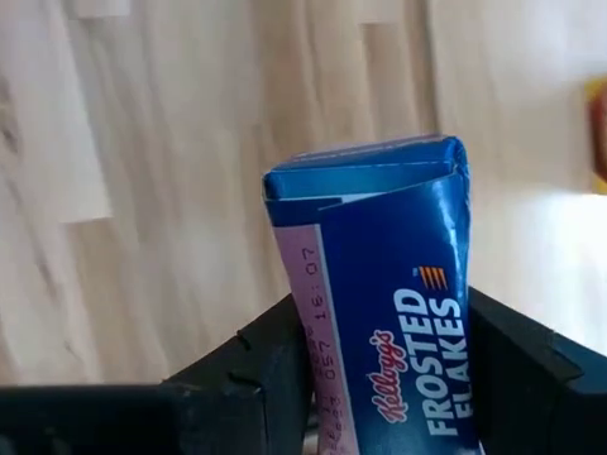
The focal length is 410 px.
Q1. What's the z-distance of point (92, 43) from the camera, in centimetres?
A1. 31.7 centimetres or so.

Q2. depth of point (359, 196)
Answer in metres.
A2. Around 0.071 metres.

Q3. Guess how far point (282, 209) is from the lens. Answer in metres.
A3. Maybe 0.075 metres.

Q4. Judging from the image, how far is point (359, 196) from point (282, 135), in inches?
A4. It's about 11.5 inches.

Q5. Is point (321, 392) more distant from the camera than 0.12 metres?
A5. No.

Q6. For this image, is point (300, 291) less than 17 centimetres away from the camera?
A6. Yes.

